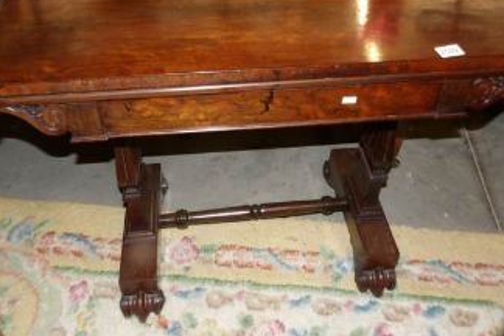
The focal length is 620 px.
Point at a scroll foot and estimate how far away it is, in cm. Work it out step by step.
Position in the image: (142, 304)
Edges: (120, 307), (164, 301)
Apparent size = √((164 − 120)² + (307 − 301)²) = 44 px
Physical size ≈ 7.7 cm
Depth = focal length × physical size ÷ apparent size = 620 × 7.7 ÷ 44 = 108.5 cm
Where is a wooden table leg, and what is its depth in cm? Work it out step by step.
Position in the image: (139, 234)
Edges: (136, 148), (142, 321)
Apparent size = √((142 − 136)² + (321 − 148)²) = 173 px
Physical size ≈ 30.9 cm
Depth = focal length × physical size ÷ apparent size = 620 × 30.9 ÷ 173 = 110.7 cm
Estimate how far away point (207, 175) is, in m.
1.381
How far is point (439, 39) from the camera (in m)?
0.848
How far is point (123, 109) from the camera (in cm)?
82.7
